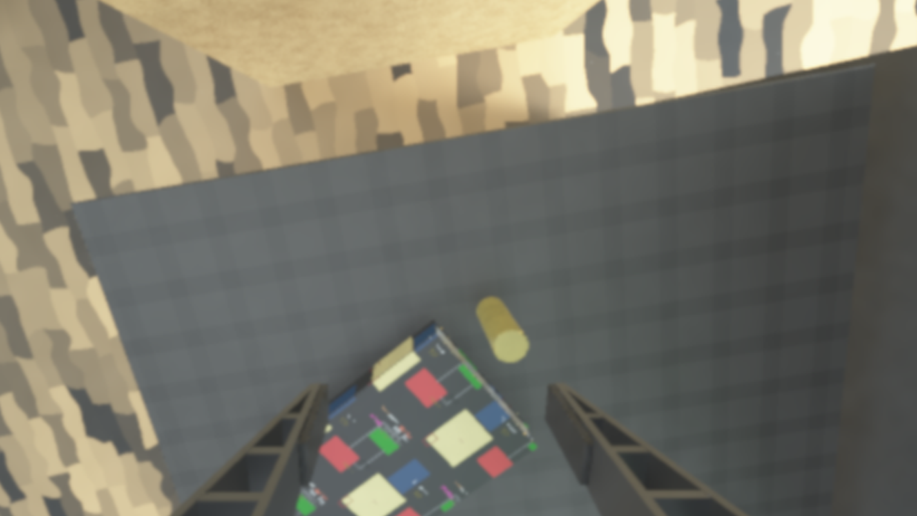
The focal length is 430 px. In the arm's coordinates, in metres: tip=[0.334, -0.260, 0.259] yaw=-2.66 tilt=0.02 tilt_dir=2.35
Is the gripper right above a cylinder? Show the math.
Cylinder: pixel (502, 330)
Where the gripper would land: (415, 237)
Offset right in the picture ≈ 0.067 m
Offset up in the picture ≈ -0.059 m
Picture right, in the arm's axes = (cos(yaw), sin(yaw)) = (cos(-2.66), sin(-2.66)) = (-0.886, -0.463)
Picture up, in the arm's axes = (-sin(yaw), cos(yaw)) = (0.463, -0.886)
Move = offset right × picture right + offset up × picture up = 0.067 × (-0.886, -0.463) + (-0.059) × (0.463, -0.886) = (-0.087, 0.021) m
Goal = tip + move = (0.334, -0.260) + (-0.087, 0.021) = (0.247, -0.239) m
Distance to move = √((-0.087)² + 0.021²) = 0.089 m
Lined up (within 0.02 m)? 0.089 ≥ 0.02, so no
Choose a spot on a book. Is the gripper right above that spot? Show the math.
Book: pixel (408, 446)
Where the gripper would land: (415, 237)
Offset right in the picture ≈ -0.006 m
Offset up in the picture ≈ -0.199 m
Picture right, in the arm's axes = (cos(yaw), sin(yaw)) = (cos(-2.66), sin(-2.66)) = (-0.886, -0.463)
Picture up, in the arm's axes = (-sin(yaw), cos(yaw)) = (0.463, -0.886)
Move = offset right × picture right + offset up × picture up = -0.006 × (-0.886, -0.463) + (-0.199) × (0.463, -0.886) = (-0.087, 0.179) m
Goal = tip + move = (0.334, -0.260) + (-0.087, 0.179) = (0.247, -0.081) m
Distance to move = √((-0.087)² + 0.179²) = 0.199 m
Lined up (within 0.02 m)? 0.199 ≥ 0.02, so no
